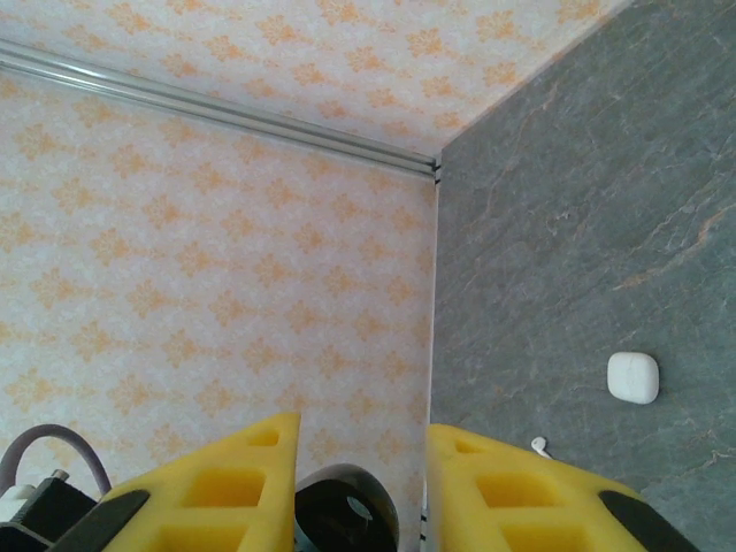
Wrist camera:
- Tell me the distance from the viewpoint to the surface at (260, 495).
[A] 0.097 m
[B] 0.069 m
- B
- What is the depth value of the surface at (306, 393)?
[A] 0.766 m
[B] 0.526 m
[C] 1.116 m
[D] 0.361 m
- A
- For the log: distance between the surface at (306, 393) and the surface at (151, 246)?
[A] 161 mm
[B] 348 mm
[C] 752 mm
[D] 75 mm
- B
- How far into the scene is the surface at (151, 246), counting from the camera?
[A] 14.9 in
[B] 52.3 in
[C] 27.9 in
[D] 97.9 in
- C
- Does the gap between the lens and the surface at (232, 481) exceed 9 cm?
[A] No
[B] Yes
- A
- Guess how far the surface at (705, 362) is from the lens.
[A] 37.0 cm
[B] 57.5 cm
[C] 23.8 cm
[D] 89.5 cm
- A
